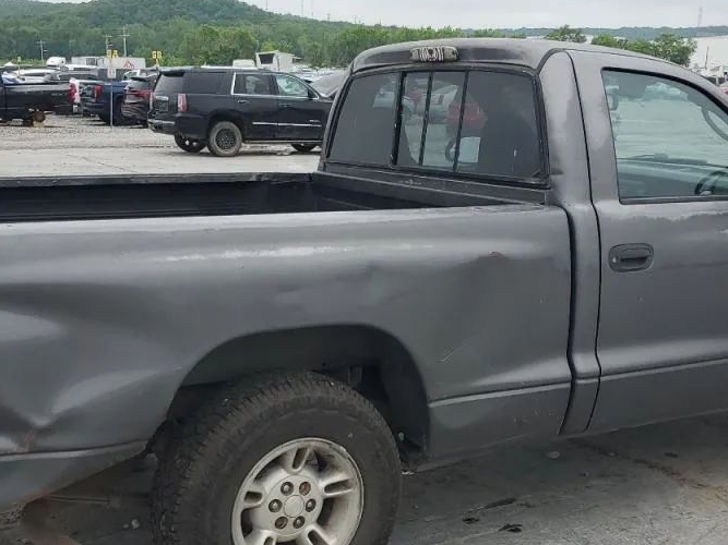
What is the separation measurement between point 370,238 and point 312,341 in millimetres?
385

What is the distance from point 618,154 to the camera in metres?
3.98

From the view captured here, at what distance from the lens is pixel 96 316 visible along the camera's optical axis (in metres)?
2.90

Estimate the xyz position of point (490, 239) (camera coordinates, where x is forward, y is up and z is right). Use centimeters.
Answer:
(358, 11, 43)

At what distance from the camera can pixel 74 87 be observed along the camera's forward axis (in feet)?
109

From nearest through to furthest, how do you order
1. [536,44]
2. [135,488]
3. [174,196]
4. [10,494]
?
[10,494], [135,488], [536,44], [174,196]

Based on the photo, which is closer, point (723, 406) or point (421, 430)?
point (421, 430)

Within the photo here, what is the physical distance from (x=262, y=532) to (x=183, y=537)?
287 mm

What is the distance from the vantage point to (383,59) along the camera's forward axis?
190 inches

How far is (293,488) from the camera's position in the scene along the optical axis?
329 centimetres

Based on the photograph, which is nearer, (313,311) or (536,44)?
(313,311)

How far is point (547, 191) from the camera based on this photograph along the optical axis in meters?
3.84

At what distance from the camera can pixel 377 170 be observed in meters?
4.79

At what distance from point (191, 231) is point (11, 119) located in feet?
91.3

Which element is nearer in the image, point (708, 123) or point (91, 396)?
point (91, 396)

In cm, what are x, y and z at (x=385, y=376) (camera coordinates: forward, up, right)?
(364, -36, 8)

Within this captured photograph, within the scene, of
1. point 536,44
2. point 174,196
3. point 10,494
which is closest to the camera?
point 10,494

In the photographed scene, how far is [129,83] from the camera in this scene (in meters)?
30.9

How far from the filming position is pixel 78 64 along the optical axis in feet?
226

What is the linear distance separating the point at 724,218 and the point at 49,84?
103 feet

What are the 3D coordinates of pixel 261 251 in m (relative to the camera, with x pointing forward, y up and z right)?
(3.14, 0.06, -0.31)

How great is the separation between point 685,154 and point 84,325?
101 inches

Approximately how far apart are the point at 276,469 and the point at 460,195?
1413 mm
